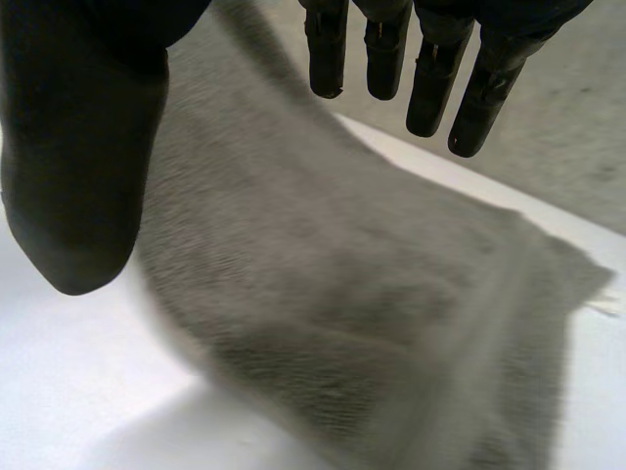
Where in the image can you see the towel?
(372,324)

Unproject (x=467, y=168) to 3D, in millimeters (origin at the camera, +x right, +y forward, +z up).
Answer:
(276, 673, 110)

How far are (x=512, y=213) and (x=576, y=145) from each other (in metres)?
0.18

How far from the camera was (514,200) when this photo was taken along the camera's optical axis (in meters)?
0.58

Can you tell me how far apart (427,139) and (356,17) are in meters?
0.28

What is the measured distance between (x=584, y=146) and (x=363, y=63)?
41.2 cm

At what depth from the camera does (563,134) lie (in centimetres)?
57.4

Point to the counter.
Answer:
[89, 393]

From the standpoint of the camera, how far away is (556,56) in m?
0.56

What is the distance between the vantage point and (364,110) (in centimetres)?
77.8

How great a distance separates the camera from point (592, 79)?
0.54 meters

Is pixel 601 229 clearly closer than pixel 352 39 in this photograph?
Yes

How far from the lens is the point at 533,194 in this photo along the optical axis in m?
0.62

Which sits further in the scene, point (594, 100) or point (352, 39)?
point (352, 39)

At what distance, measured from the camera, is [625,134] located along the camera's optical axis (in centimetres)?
52.9

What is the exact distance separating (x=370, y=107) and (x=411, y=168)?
0.758 ft

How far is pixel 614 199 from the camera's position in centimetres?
55.2

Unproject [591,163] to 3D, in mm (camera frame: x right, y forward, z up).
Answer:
(414, 561, 101)
